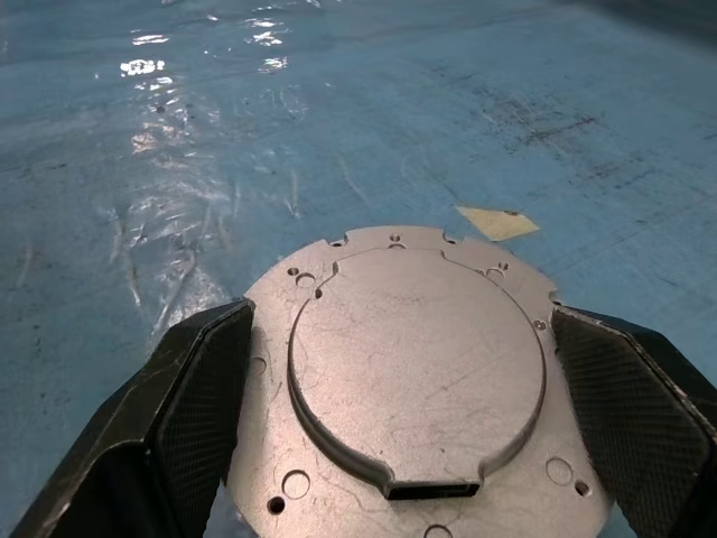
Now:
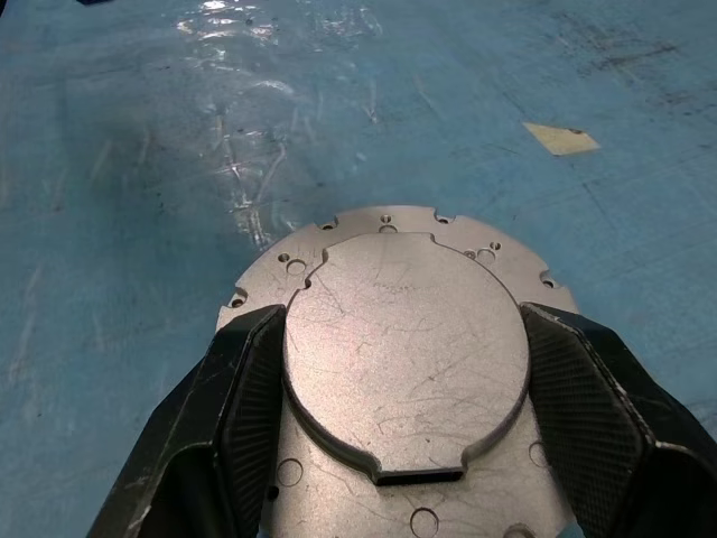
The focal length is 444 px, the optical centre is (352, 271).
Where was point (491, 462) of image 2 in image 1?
moved
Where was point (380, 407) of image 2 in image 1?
moved
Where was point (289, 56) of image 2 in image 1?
[203, 146]
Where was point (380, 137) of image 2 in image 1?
[303, 234]
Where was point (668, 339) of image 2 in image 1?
hidden
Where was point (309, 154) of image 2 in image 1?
[223, 261]
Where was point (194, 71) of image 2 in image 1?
[94, 168]
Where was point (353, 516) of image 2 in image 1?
moved
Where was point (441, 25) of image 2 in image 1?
[364, 105]
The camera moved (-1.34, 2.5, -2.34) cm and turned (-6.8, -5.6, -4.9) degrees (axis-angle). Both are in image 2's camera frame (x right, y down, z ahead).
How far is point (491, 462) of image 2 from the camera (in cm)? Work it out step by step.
Match in image 1: it moved, so can't triangulate
Depth by eye: about 8.3 cm
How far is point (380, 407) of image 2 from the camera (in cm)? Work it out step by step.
Match in image 1: it moved, so can't triangulate
Depth by eye: about 8.4 cm
